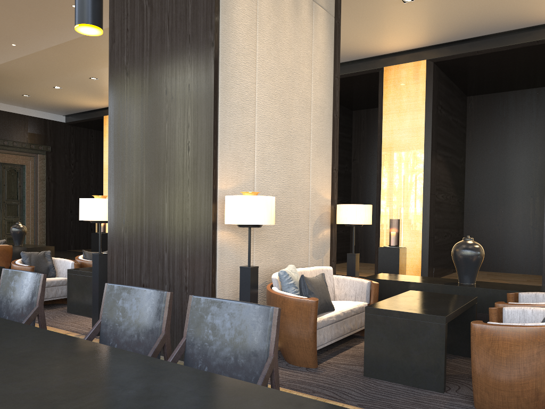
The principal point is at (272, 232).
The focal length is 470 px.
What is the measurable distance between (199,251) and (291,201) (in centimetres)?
125

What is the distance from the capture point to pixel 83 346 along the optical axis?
1.64m

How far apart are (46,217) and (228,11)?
13.2 m

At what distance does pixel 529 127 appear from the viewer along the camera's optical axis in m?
10.5

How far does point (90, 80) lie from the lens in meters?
11.3

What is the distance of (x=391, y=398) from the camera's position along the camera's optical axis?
305cm

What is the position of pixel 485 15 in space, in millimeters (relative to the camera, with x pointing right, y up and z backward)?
(3337, 3399, -7377)

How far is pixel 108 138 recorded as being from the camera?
427 centimetres

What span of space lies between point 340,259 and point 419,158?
4.24 m

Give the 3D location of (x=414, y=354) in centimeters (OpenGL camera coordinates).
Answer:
(98, -85, -327)

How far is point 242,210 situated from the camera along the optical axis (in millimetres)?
3349

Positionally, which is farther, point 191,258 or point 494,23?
point 494,23

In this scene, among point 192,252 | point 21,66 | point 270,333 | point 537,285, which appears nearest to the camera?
point 270,333

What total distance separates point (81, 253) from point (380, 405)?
13234 mm

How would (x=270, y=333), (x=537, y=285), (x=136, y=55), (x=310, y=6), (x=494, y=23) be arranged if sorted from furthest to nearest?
(x=537, y=285)
(x=494, y=23)
(x=310, y=6)
(x=136, y=55)
(x=270, y=333)

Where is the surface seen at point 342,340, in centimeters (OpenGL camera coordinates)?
(67, -103, -450)

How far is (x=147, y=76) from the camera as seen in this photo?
397 centimetres

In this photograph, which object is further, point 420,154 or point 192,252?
point 420,154

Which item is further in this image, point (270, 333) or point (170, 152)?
point (170, 152)

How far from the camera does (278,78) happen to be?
4.31 meters

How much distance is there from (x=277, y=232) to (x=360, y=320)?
116 centimetres

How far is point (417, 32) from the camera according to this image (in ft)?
26.5

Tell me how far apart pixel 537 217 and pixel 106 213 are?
954 centimetres
